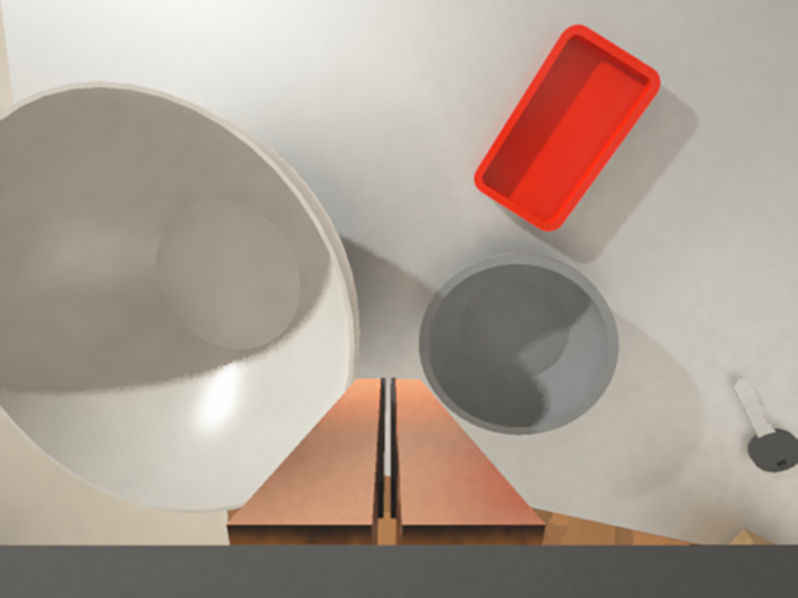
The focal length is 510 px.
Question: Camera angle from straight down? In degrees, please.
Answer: 21 deg.

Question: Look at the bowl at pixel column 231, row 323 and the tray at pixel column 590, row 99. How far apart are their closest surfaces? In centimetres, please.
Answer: 6.2 centimeters.

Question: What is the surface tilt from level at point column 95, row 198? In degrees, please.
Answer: 50 deg.

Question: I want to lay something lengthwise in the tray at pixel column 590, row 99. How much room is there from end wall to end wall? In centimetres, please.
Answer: 6.4 centimeters.

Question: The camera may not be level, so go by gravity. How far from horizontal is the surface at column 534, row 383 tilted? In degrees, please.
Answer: 35 deg.

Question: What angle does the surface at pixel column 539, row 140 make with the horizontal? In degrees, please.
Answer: 0 deg.

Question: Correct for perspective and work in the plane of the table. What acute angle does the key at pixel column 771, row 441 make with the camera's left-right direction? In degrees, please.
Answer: 68 deg.

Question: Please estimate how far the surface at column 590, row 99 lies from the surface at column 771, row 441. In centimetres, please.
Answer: 17.3 centimeters.

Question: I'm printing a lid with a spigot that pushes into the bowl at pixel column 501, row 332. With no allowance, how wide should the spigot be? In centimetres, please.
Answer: 7.4 centimeters.

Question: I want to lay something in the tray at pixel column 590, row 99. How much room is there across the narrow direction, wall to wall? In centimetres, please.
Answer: 3.6 centimeters.

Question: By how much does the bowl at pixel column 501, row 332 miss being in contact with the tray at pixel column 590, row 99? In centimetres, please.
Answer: 1.1 centimeters.

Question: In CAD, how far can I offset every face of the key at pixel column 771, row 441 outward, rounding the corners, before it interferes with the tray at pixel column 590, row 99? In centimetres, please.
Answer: 10.6 centimeters.

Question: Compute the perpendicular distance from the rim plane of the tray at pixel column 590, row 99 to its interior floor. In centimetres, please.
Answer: 0.8 centimeters.

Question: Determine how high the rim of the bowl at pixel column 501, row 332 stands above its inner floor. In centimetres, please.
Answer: 2.2 centimeters.

